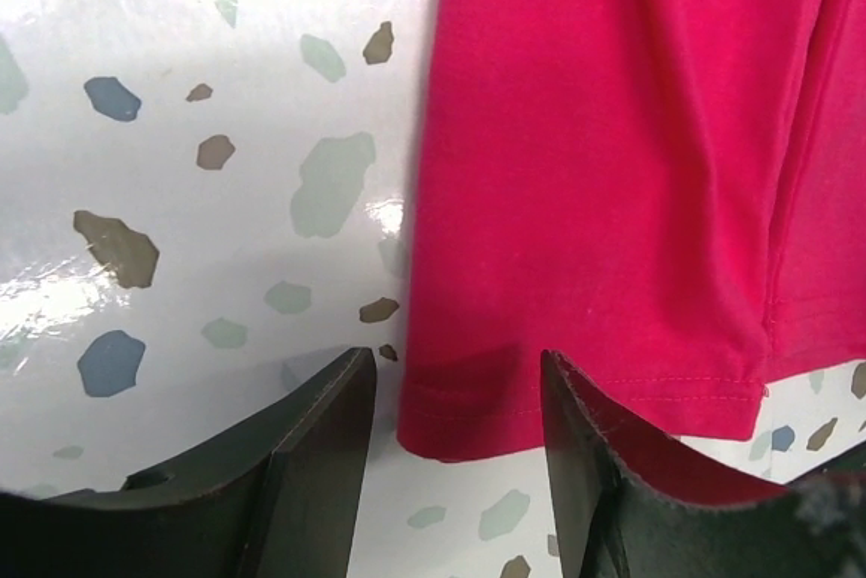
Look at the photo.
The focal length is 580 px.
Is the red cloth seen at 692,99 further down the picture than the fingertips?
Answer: no
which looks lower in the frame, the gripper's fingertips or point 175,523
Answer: point 175,523
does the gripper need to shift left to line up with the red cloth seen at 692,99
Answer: no
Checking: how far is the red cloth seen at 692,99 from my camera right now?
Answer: 159 mm
